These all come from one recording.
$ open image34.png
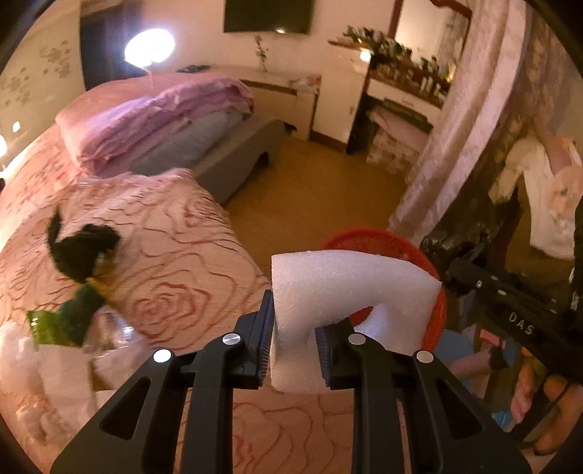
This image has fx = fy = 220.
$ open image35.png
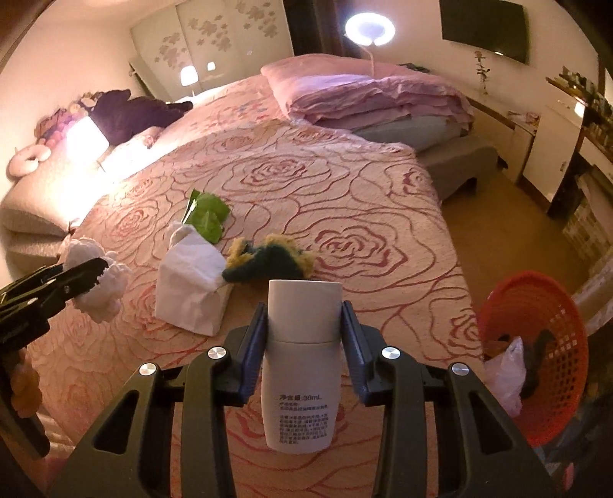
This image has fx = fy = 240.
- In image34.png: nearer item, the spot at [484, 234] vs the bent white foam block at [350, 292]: bent white foam block at [350, 292]
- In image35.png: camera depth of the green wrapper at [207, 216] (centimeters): 22.1
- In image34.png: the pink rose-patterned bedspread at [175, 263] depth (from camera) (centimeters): 20.2
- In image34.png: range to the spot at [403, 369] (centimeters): 6.3
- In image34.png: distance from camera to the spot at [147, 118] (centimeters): 58.7
